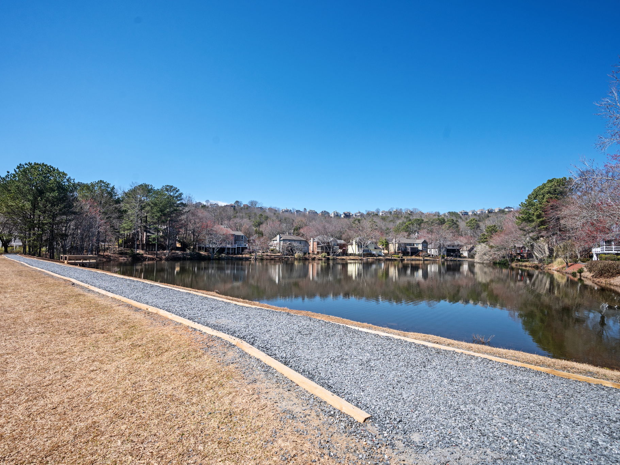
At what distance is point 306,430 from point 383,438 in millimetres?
889

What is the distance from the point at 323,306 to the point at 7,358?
12.5 meters

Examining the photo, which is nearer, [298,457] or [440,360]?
[298,457]

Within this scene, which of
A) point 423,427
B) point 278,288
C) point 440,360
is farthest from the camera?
point 278,288

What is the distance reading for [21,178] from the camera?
28148 millimetres

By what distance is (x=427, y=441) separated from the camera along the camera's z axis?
3.39 m

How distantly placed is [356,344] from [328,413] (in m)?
3.00

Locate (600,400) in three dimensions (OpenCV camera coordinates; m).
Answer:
(4.44, 2.57, 4.51)

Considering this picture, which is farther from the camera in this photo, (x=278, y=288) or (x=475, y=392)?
(x=278, y=288)

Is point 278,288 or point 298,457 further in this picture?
point 278,288

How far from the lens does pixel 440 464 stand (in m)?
3.05

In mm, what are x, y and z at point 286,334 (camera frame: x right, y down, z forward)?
(-578, 2530, 7316)

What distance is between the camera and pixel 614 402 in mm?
4460

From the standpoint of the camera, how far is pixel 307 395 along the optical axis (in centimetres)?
432

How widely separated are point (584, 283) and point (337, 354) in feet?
99.4

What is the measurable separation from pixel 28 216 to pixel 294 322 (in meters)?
35.6

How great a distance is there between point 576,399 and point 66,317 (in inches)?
431

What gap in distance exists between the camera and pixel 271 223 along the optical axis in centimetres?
7490

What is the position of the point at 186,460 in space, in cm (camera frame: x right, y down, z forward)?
(-122, 226, 293)

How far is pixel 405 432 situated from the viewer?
139 inches

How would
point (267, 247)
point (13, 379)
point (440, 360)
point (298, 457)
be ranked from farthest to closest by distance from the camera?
point (267, 247) → point (440, 360) → point (13, 379) → point (298, 457)

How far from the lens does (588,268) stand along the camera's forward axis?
28261mm

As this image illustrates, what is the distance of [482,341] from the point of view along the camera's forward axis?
9.86 metres
